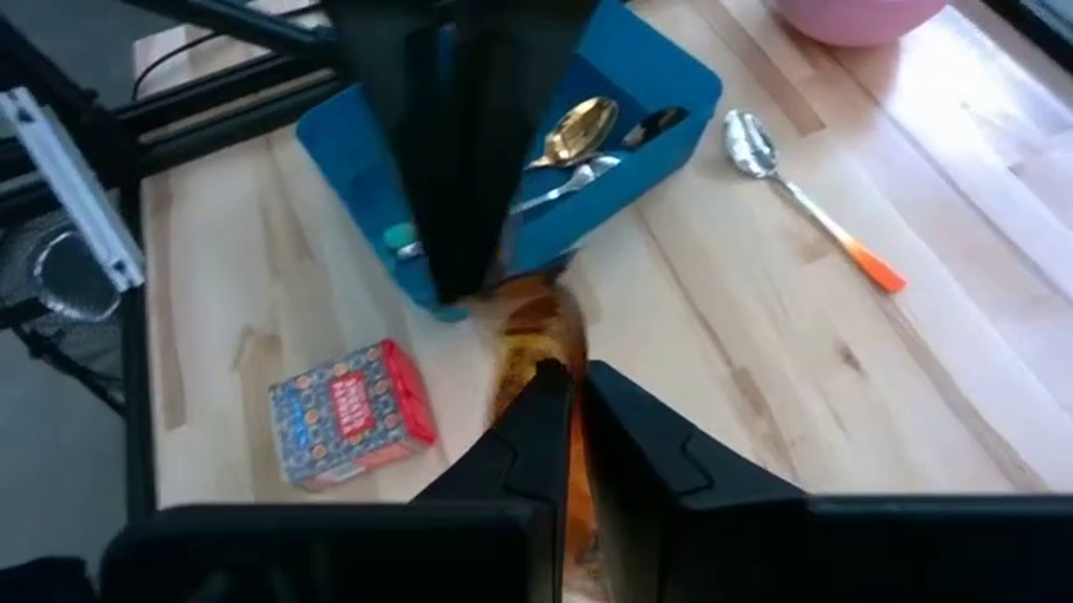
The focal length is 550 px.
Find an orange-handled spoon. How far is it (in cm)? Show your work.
Pixel: (750, 148)
Edge pixels: (726, 119), (877, 285)
Apparent span = √((877 - 726)² + (285 - 119)²) = 224 px
Physical span ≈ 15.7 cm
Distance from the camera = focal length × physical span / apparent span = 550 × 15.7 / 224 = 38.5 cm
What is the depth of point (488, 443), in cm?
7.3
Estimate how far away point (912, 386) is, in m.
0.33
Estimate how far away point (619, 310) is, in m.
0.37
